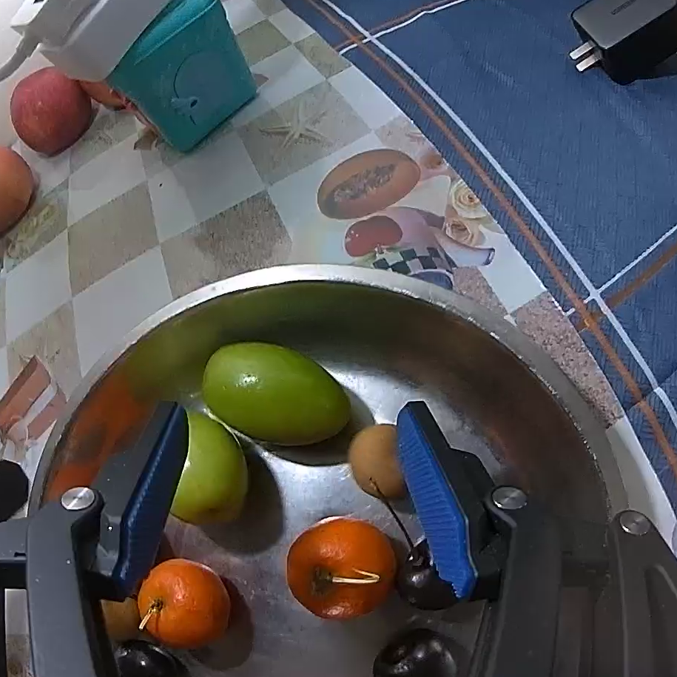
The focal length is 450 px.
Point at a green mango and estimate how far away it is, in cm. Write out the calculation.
Position in the image: (268, 392)
Edges: (204, 371), (348, 419)
Size in the image = √((348 - 204)² + (419 - 371)²) = 152 px
Physical size ≈ 5.6 cm
Distance = focal length · physical size / size in the image = 450 · 5.6 / 152 = 16.6 cm
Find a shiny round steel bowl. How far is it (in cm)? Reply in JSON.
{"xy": [288, 675], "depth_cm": 13.1}
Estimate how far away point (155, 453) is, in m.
0.093
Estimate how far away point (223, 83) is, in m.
0.255
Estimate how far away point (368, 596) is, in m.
0.116
